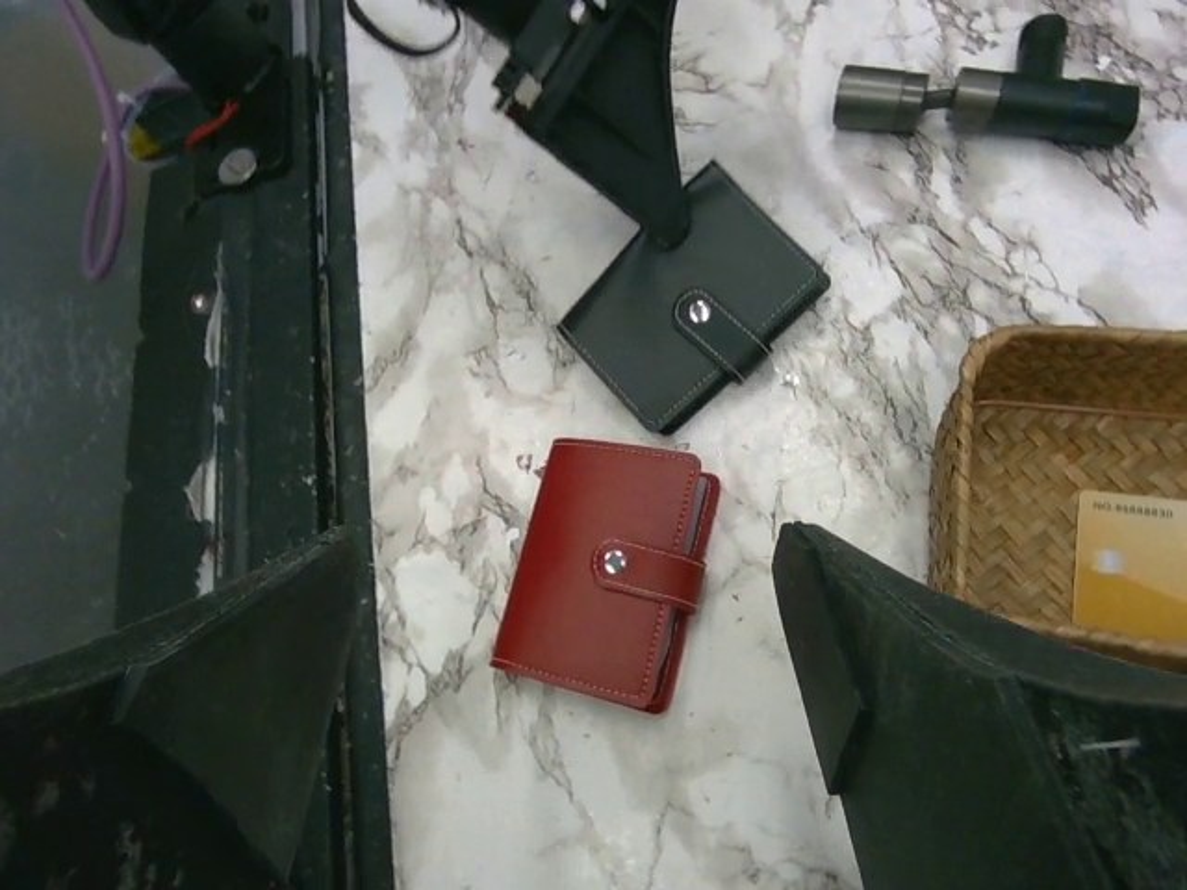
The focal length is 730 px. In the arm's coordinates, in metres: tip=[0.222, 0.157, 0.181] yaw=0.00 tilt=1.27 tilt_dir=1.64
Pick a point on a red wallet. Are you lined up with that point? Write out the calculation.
Red wallet: at (603, 597)
Spot straight below the gripper: (681, 645)
Offset right in the image ≈ -0.029 m
Offset up in the image ≈ 0.019 m
Image right, in the arm's axes = (cos(yaw), sin(yaw)) = (cos(0.00), sin(0.00)) = (1.000, 0.000)
Image up, in the arm's axes = (-sin(yaw), cos(yaw)) = (0.000, 1.000)
Move = offset right × image right + offset up × image up = -0.029 × (1.000, 0.000) + 0.019 × (0.000, 1.000) = (-0.029, 0.019) m
New position = tip + move = (0.222, 0.157) + (-0.029, 0.019) = (0.193, 0.176) m
Distance to move = √((-0.029)² + 0.019²) = 0.035 m
Lined up (within 0.02 m)? 0.035 ≥ 0.02, so no
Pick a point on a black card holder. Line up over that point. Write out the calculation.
Black card holder: at (674, 325)
Spot straight below the gripper: (681, 645)
Offset right in the image ≈ 0.007 m
Offset up in the image ≈ 0.139 m
Image right, in the arm's axes = (cos(yaw), sin(yaw)) = (cos(0.00), sin(0.00)) = (1.000, 0.000)
Image up, in the arm's axes = (-sin(yaw), cos(yaw)) = (0.000, 1.000)
Move = offset right × image right + offset up × image up = 0.007 × (1.000, 0.000) + 0.139 × (0.000, 1.000) = (0.007, 0.139) m
New position = tip + move = (0.222, 0.157) + (0.007, 0.139) = (0.229, 0.296) m
Distance to move = √(0.007² + 0.139²) = 0.139 m
Already lined up (within 0.02 m)? 0.139 ≥ 0.02, so no
